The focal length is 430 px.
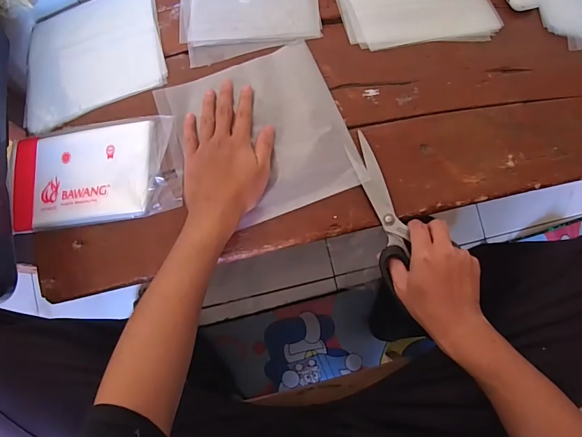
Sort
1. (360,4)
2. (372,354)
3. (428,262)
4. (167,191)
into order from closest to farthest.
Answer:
1. (428,262)
2. (167,191)
3. (360,4)
4. (372,354)

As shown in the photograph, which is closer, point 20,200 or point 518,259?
point 20,200

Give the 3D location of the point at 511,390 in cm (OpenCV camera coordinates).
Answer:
(21.0, 15.9, 34.4)

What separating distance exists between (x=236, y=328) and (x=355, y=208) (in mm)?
376

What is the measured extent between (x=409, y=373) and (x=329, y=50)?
0.420 meters

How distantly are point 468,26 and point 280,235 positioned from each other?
377 millimetres

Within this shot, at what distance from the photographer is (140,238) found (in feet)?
1.579

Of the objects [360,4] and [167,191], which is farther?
[360,4]

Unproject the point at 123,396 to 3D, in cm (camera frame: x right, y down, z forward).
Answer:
(-14.3, 14.6, 32.0)

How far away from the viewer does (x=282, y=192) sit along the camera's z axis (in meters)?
0.482

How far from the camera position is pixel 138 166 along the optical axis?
1.587 ft

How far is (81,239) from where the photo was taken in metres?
0.473

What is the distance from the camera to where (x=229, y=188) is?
440mm

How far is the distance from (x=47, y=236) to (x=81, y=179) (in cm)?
8.4

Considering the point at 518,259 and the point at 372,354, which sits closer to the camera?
the point at 518,259

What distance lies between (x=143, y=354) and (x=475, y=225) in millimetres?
656

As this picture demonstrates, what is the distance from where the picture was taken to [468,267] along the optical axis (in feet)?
1.310

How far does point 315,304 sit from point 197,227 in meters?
0.380

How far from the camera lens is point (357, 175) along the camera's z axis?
0.476 metres

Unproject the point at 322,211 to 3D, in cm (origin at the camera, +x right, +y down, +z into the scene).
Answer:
(3.5, -0.7, 47.8)

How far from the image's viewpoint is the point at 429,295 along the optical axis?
395mm

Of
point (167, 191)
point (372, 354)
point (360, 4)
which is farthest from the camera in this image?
point (372, 354)

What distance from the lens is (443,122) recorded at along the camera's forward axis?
1.622 feet
